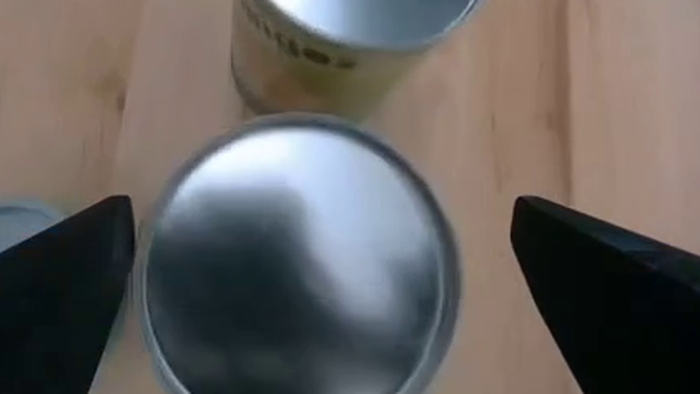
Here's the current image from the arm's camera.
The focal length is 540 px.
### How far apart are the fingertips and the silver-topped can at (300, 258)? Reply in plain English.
Straight-line range from the fingertips to the silver-topped can at (300, 258): 1.2 cm.

